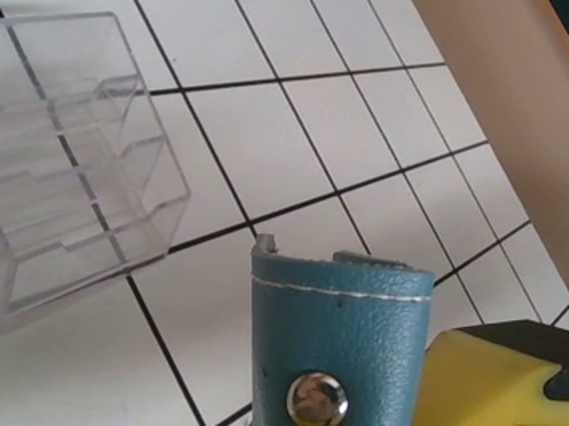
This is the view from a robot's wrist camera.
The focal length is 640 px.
Report the point-to-point distance between pixel column 129, row 141 and pixel column 348, row 413.
Options: 17.8 cm | 31.0 cm
-> 31.0 cm
What is the depth value of pixel column 513, row 124?
Options: 74.7 cm | 135.6 cm
-> 74.7 cm
Any idea how far pixel column 568, row 103 is from pixel column 79, row 354?
Options: 12.9 cm | 28.1 cm | 61.1 cm | 132.7 cm
-> 61.1 cm
dist pixel column 197, row 397 to pixel column 462, row 186?
Options: 38.7 cm | 26.2 cm
-> 38.7 cm
What is the distance between the camera and pixel column 348, row 413?
Options: 14.0 cm | 9.7 cm | 4.7 cm | 6.8 cm
-> 6.8 cm
Does pixel column 79, row 354 or pixel column 568, row 103 sit farther from the camera?
Options: pixel column 568, row 103 | pixel column 79, row 354
-> pixel column 568, row 103
Is pixel column 462, row 186 more in the foreground than pixel column 197, row 397?
Options: No | Yes
-> No
